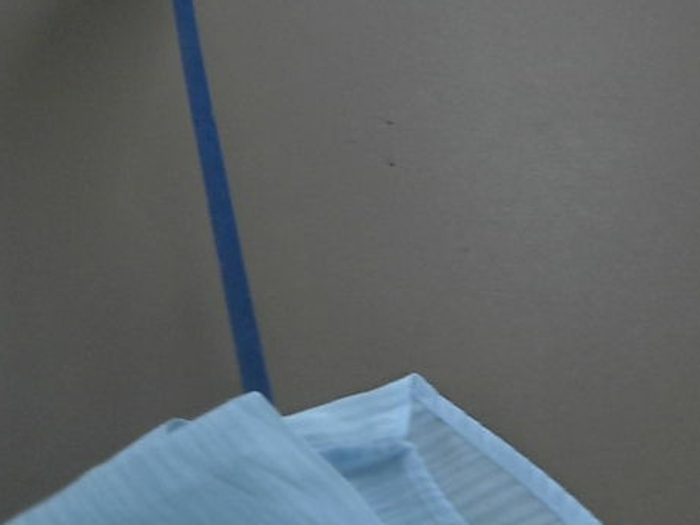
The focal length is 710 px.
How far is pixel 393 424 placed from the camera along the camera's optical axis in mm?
249

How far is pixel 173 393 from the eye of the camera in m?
0.27

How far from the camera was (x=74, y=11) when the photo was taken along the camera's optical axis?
36.6cm

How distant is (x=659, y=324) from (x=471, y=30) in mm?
157

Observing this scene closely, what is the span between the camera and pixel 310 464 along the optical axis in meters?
0.24

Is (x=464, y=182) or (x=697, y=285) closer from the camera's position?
(x=697, y=285)

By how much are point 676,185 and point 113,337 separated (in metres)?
0.23

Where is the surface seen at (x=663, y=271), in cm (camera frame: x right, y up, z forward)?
(11.6, -0.3, 26.0)

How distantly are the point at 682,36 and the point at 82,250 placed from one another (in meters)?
0.27

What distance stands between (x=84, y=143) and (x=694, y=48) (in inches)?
10.71

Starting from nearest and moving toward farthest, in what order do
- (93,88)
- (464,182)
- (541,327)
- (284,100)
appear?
(541,327) < (464,182) < (284,100) < (93,88)

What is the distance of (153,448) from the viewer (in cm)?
24.9

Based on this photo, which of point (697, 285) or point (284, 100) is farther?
point (284, 100)

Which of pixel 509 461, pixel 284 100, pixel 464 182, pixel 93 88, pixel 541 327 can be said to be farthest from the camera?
pixel 93 88

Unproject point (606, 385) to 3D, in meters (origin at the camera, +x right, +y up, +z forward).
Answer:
(0.089, -0.043, 0.245)

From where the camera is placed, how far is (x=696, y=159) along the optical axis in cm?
27.7

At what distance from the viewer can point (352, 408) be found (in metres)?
0.25

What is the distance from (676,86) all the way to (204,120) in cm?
20.4

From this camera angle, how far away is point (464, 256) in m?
0.28

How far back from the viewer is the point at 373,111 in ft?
1.02

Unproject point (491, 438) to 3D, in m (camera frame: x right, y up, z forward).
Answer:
(0.048, -0.060, 0.242)

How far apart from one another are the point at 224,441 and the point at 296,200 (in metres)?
0.10

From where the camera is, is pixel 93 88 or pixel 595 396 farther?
pixel 93 88
